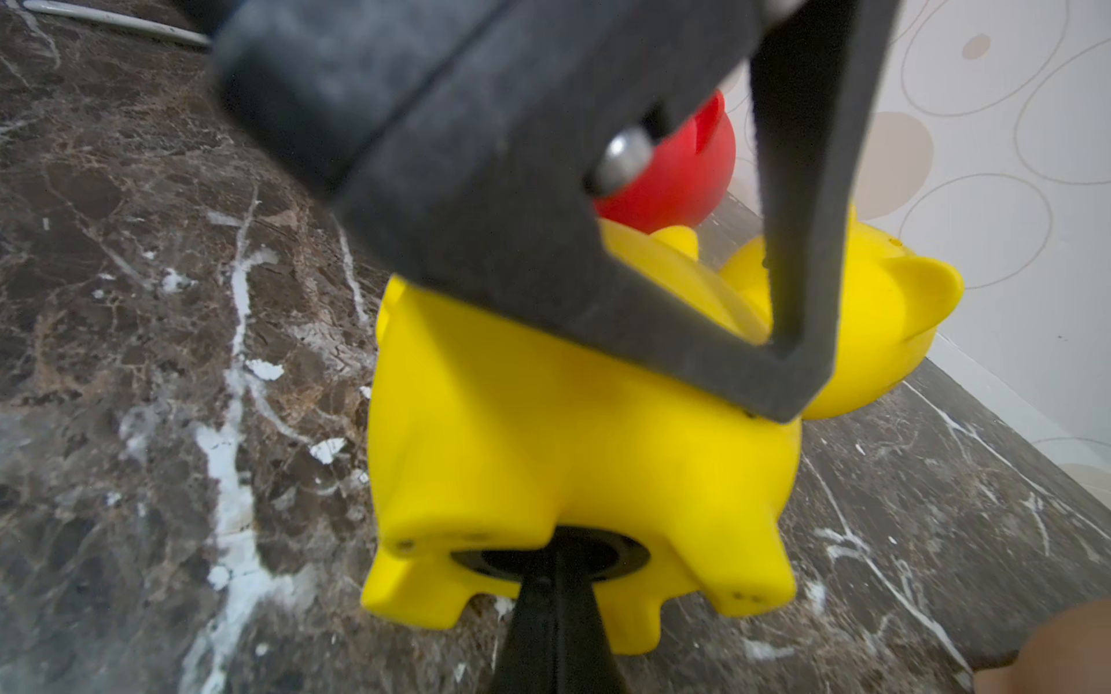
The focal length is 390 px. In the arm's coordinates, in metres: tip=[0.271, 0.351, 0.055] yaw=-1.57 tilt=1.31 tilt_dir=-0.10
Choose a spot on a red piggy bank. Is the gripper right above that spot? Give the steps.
Red piggy bank: at (692, 148)
Where the gripper would land: (555, 566)
Error right in the image ≈ 0.067 m
Error up in the image ≈ 0.213 m
Image right, in the arm's axes = (cos(yaw), sin(yaw)) = (cos(-1.57), sin(-1.57)) = (0.001, -1.000)
Image up, in the arm's axes = (-sin(yaw), cos(yaw)) = (1.000, 0.001)
Move = error right * image right + error up * image up = 0.067 * (0.001, -1.000) + 0.213 * (1.000, 0.001) = (0.213, -0.067) m
New position = tip + move = (0.271, 0.351) + (0.213, -0.067) = (0.484, 0.284) m
Distance to move = sqrt(0.213^2 + (-0.067)^2) = 0.223 m
Lined up (within 0.02 m)? 0.223 >= 0.02, so no
